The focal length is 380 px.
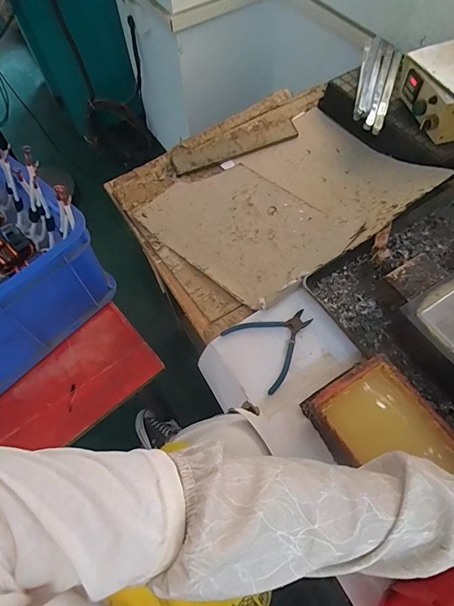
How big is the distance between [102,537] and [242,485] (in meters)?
0.102

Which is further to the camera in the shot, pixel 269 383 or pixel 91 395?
pixel 91 395

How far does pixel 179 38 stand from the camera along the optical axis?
3.879 ft

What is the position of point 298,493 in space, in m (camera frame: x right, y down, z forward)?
(0.053, 0.142, 0.284)

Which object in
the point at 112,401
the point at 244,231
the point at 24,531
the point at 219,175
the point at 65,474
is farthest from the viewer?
the point at 219,175

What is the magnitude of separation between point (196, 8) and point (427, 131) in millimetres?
810

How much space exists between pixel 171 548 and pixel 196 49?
1422 mm

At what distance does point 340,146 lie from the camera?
886 mm

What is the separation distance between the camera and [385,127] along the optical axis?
0.794 meters

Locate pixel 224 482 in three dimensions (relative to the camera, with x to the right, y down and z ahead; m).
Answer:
(-0.002, 0.131, 0.278)

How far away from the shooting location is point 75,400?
2.218ft

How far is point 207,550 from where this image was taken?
0.769 feet

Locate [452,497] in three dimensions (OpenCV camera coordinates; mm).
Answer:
(179, 154, 301)

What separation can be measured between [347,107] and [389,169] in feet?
0.610

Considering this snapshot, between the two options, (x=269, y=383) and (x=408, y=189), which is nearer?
(x=269, y=383)

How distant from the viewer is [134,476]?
251 millimetres

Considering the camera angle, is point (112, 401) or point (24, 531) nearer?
point (24, 531)

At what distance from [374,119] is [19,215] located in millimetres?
764

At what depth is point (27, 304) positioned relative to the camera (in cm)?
61.7

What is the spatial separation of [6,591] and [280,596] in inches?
47.10

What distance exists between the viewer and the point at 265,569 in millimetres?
261

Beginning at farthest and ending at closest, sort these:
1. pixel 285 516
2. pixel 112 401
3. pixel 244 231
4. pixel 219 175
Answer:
pixel 219 175 > pixel 244 231 > pixel 112 401 > pixel 285 516

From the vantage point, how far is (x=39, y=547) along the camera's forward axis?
0.203m
